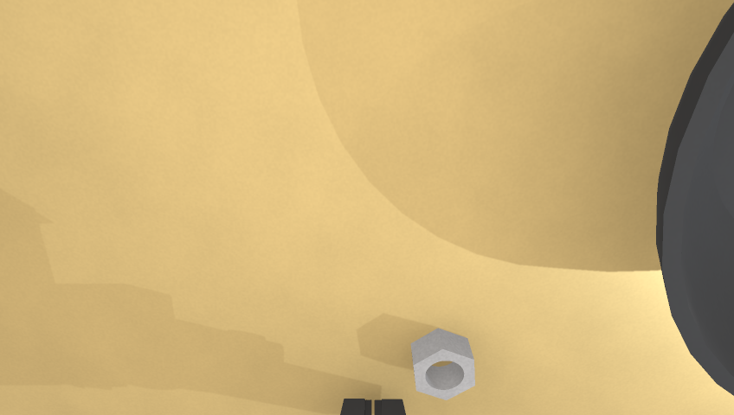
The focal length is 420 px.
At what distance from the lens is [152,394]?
12.8 cm

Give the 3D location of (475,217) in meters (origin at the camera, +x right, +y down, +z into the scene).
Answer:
(0.027, 0.002, 0.103)

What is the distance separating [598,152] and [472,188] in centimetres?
2.9

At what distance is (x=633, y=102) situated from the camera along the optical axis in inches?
3.59

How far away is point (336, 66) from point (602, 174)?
66mm

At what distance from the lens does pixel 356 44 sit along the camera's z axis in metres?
0.087

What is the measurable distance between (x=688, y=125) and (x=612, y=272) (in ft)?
0.194

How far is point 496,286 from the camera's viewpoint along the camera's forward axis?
0.111 metres

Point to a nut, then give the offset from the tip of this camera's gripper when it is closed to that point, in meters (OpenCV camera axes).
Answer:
[443, 375], offset (0.020, -0.014, -0.006)

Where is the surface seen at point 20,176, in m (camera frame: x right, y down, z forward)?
(-0.082, -0.007, 0.100)

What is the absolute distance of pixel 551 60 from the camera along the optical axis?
0.288 ft

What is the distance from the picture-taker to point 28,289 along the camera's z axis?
0.370ft

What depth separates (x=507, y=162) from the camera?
0.318 feet

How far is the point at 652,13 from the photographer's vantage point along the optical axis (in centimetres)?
8.4

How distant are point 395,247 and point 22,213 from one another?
93 millimetres
